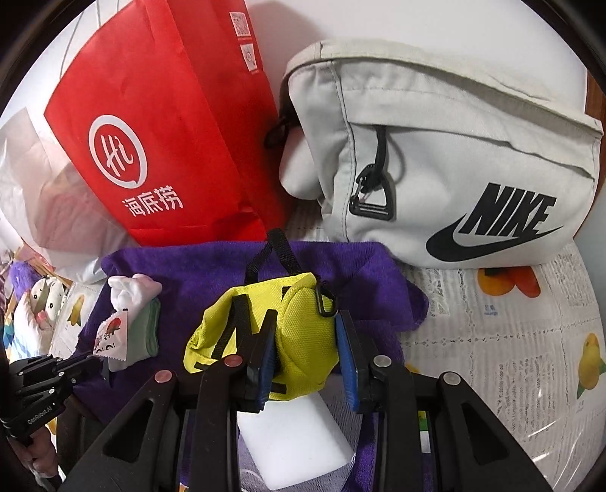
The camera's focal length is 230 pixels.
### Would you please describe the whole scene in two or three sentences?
A black two-fingered gripper reaches over a purple cloth, with a yellow fabric pouch between its fingers and a white block-like object below it. Behind them, a red paper shopping bag and a light grey Nike bag stand against a white wall. The surface has a newspaper-like print with fruit pictures, and some small soft items lie at the left.

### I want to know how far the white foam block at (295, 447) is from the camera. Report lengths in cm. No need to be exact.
About 9 centimetres.

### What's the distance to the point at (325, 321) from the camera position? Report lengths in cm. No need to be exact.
About 11 centimetres.

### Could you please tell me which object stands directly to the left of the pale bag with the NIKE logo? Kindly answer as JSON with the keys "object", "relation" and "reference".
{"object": "paper shopping bag", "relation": "left of", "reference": "pale NIKE bag"}

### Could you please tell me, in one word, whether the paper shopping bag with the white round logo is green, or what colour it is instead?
Red

